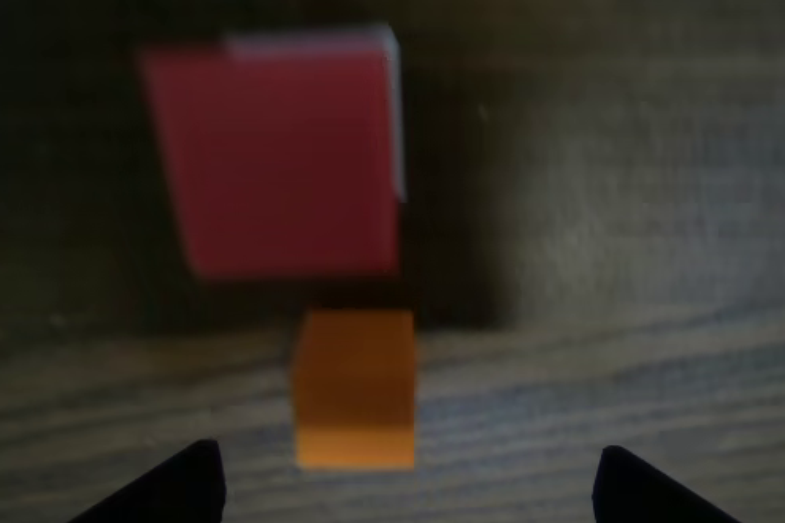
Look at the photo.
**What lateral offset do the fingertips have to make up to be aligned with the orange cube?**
Left 1.1 centimeters

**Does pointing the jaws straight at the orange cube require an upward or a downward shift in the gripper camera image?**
Up

